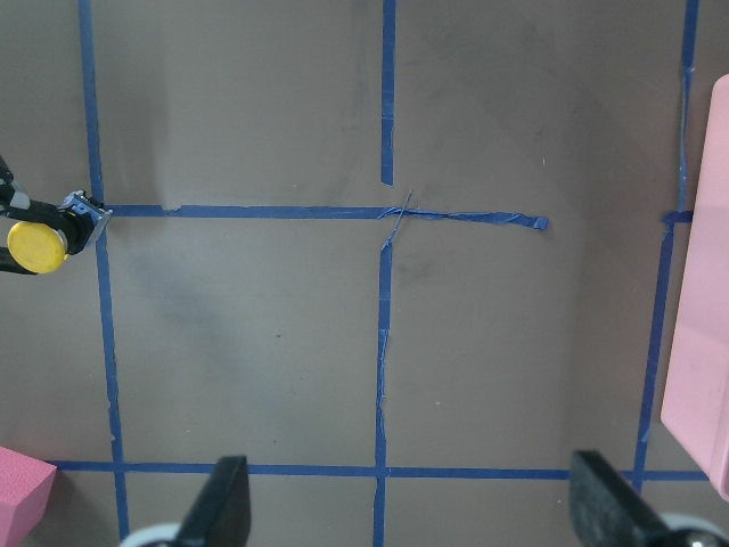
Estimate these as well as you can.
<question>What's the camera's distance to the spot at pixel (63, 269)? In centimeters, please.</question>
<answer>Approximately 45.5 centimetres.</answer>
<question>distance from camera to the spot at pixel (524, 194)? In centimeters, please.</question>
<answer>Estimated at 43.6 centimetres.</answer>
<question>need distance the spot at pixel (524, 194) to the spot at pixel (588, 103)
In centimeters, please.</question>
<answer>The distance is about 8.6 centimetres.</answer>
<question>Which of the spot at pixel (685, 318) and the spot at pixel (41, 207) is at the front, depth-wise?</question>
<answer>Should be the spot at pixel (41, 207).</answer>
